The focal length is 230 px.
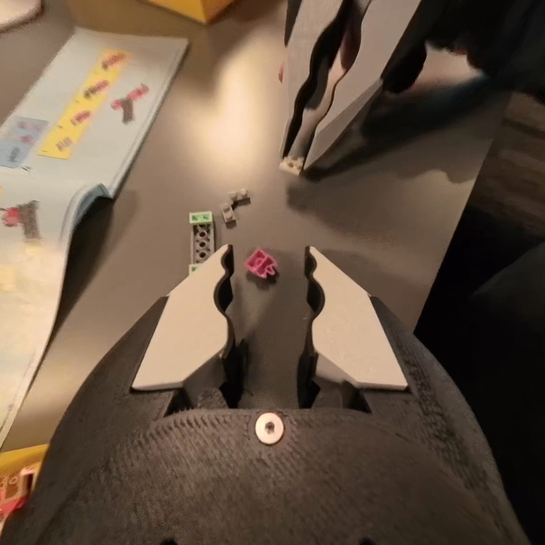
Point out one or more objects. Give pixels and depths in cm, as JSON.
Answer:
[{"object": "small pink brick", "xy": [261, 263], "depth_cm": 15.5}, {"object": "open instruction booklet", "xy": [97, 97], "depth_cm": 21.5}]

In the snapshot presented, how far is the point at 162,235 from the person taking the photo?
0.170 m

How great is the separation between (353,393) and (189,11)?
15.01 inches

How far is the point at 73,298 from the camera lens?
155 mm

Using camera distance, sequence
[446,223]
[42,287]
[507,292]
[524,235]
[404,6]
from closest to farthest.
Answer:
1. [404,6]
2. [42,287]
3. [446,223]
4. [507,292]
5. [524,235]

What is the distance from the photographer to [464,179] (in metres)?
0.184

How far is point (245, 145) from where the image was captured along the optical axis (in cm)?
19.7

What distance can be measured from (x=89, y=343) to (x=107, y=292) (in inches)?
1.31

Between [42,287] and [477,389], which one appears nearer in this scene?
[42,287]

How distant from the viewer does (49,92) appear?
0.712 ft

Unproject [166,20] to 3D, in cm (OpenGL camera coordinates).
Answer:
(-11.7, 27.9, -25.3)

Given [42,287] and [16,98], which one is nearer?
[42,287]

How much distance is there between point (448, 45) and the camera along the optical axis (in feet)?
0.672

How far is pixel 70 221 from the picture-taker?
0.488 feet

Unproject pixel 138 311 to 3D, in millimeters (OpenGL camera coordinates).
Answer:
(-89, -26, -152)

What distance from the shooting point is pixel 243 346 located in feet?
0.474

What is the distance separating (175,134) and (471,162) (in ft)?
0.827

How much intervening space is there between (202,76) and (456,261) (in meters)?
0.347
